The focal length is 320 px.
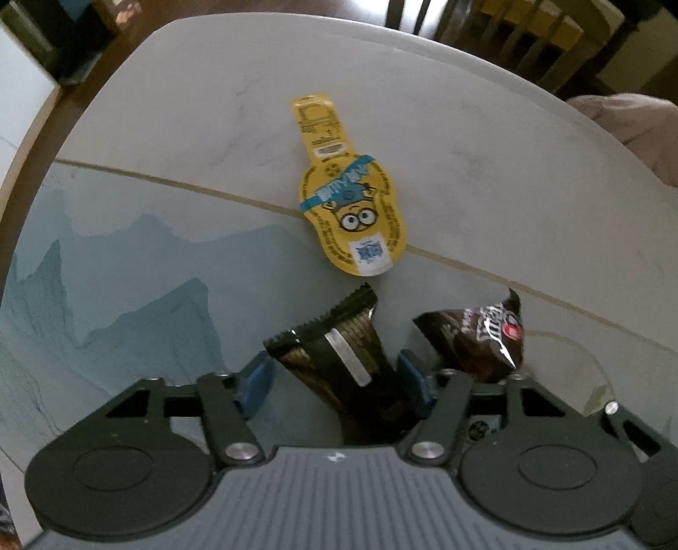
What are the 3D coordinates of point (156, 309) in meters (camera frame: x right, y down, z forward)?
(-0.105, 0.015, 0.166)

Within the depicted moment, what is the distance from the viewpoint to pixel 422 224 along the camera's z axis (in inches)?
6.95

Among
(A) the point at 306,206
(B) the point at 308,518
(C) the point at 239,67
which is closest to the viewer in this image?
(B) the point at 308,518

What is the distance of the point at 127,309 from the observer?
0.17 m

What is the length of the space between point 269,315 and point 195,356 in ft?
0.16

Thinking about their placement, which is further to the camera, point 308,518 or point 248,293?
point 248,293

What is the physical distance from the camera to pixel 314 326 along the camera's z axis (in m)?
0.14

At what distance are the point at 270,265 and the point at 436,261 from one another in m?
0.09

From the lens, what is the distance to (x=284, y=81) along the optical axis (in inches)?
7.43

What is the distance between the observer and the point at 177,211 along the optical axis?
0.17 metres

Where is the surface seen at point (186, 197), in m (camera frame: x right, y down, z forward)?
(-0.092, -0.053, 0.175)

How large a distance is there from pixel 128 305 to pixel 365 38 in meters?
0.26

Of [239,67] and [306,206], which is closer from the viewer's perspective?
[306,206]

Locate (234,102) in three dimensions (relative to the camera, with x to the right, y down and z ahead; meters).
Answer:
(-0.070, -0.125, 0.186)

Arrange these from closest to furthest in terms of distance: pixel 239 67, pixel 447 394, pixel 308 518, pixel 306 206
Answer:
1. pixel 308 518
2. pixel 447 394
3. pixel 306 206
4. pixel 239 67

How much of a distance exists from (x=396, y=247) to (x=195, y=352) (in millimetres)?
125

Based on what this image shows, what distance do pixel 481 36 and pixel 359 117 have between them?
5.475ft

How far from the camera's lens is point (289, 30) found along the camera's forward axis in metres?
0.20

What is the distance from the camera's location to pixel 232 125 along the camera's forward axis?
183mm

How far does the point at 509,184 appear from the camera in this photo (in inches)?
7.16

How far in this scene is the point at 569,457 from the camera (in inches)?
1.80

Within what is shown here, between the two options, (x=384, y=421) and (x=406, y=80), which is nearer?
(x=384, y=421)

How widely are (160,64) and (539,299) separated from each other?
0.34m
